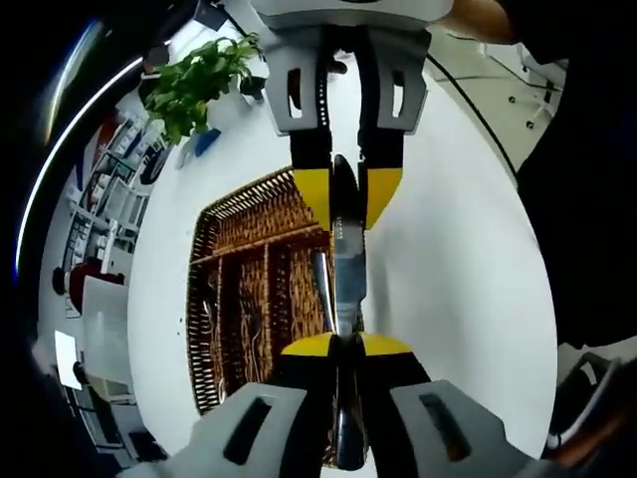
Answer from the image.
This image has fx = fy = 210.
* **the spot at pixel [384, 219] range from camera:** 9.4 in.
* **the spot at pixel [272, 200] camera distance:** 12.2 in.
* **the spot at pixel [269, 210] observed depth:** 12.0 in.
